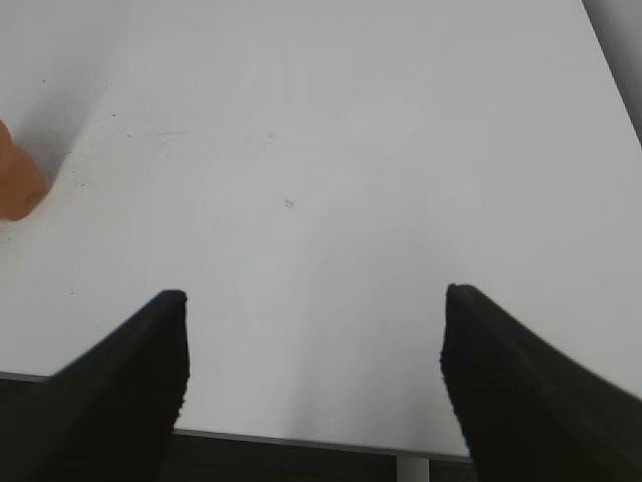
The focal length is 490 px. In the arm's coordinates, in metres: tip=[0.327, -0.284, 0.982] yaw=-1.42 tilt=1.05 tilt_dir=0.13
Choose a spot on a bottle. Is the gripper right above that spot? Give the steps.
Bottle: pixel (18, 182)
Spot straight below the gripper: (301, 475)
Gap right in the image ≈ -0.223 m
Gap up in the image ≈ 0.208 m
Image right, in the arm's axes = (cos(yaw), sin(yaw)) = (cos(-1.42), sin(-1.42)) = (0.150, -0.989)
Image up, in the arm's axes = (-sin(yaw), cos(yaw)) = (0.989, 0.150)
Move = gap right * image right + gap up * image up = -0.223 * (0.150, -0.989) + 0.208 * (0.989, 0.150) = (0.172, 0.252) m
Target = tip + move = (0.327, -0.284) + (0.172, 0.252) = (0.499, -0.032) m
Distance to move = sqrt(0.172^2 + 0.252^2) = 0.305 m
Lined up (within 0.02 m)? 0.305 >= 0.02, so no
